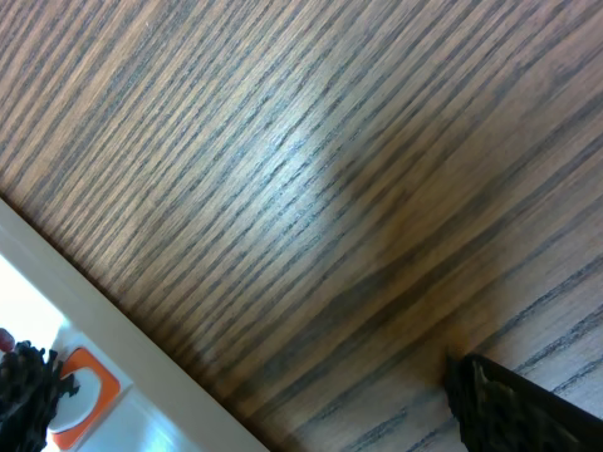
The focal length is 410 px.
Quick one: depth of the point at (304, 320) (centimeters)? 10.7 cm.
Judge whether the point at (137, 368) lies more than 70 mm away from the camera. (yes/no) Yes.
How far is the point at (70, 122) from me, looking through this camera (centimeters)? 11.2 cm.
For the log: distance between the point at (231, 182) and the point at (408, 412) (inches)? 2.9 in.
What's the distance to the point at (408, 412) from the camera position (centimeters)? 10.5 cm.
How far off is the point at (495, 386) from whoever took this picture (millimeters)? 85 mm.
